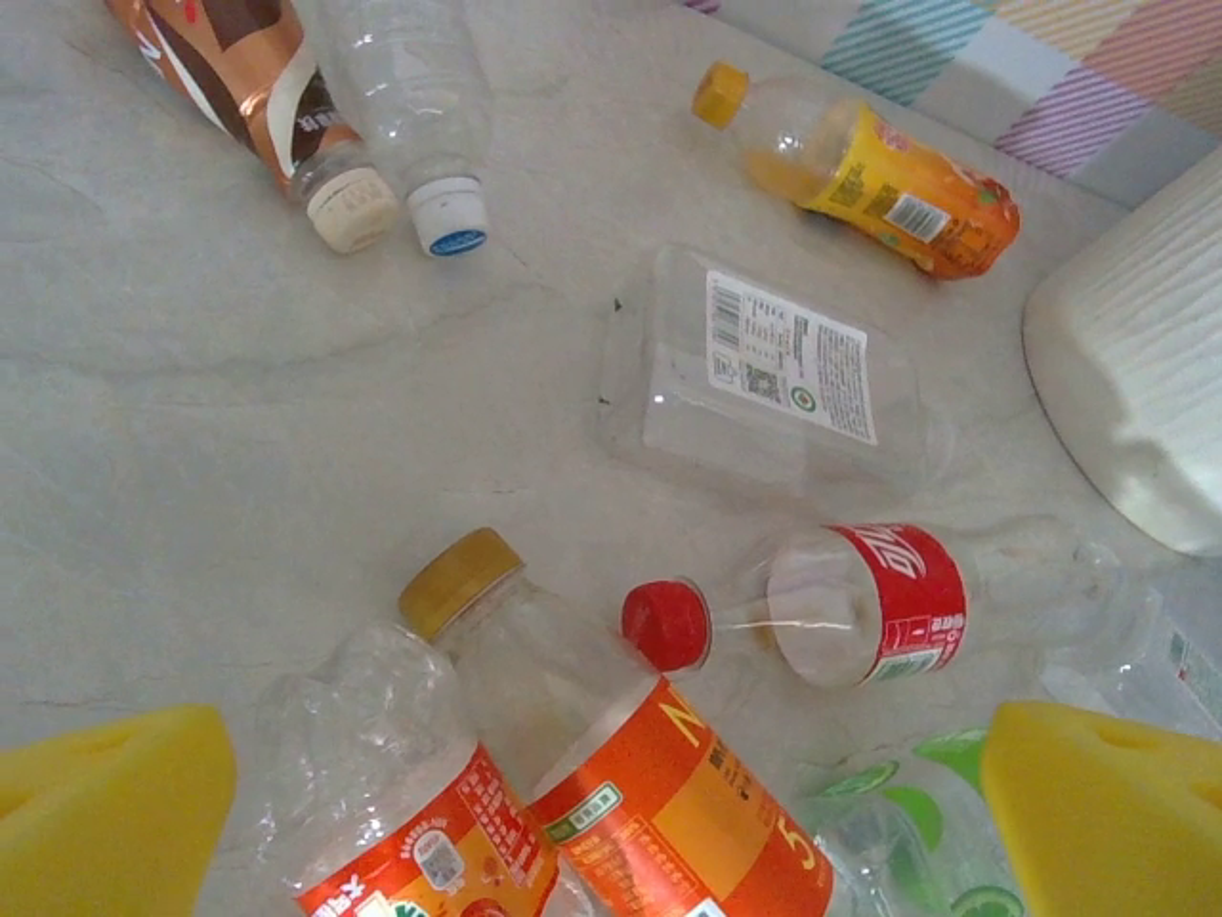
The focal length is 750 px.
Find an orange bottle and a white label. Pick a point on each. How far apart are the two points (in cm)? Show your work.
Orange bottle: at (829, 157), depth ~ 40.7 cm
White label: at (795, 362), depth ~ 31.6 cm
Difference across the image ~ 13.1 cm
Depth difference = 40.7 - 31.6 = 9.1 cm
Distance = sqrt(difference across the image**2 + depth difference**2) = sqrt(13.1**2 + 9.1**2) = 16.0 cm
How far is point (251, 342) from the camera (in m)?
0.27
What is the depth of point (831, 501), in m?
0.36
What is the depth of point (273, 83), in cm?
27.1
